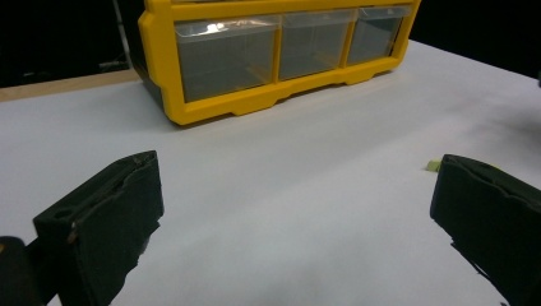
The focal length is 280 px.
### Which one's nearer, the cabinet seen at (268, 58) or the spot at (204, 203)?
The spot at (204, 203)

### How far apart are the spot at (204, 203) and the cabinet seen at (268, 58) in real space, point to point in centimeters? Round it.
19 centimeters

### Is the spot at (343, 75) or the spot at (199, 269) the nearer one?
The spot at (199, 269)

